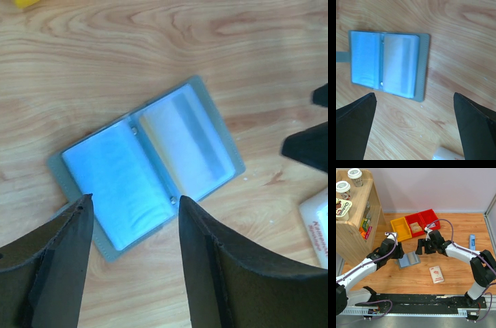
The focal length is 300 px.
Q1. lateral delta fingertips to the pale tan card near 186,138
Use a full sentence.
A1. Taken left-right from the claw, the pale tan card near 186,138 is located 45 millimetres to the right.

Q2. would 200 millimetres of forward travel leave the gripper short of the pale tan card near 186,138
Return a boolean.
A2. False

